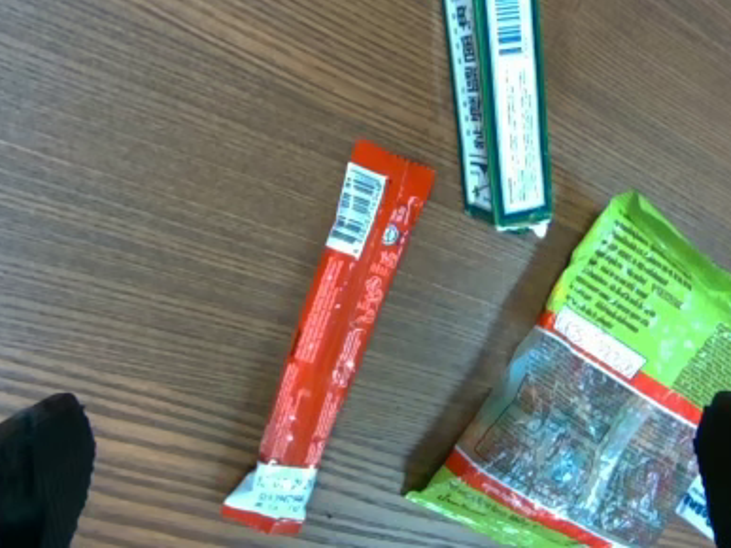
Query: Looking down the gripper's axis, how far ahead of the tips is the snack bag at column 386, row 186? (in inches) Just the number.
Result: 5.7
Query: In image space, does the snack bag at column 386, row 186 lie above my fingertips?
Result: yes
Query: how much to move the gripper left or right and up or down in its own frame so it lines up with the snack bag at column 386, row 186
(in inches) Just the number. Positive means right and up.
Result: (-0.2, -0.9)
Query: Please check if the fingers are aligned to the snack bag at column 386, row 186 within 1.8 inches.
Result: yes
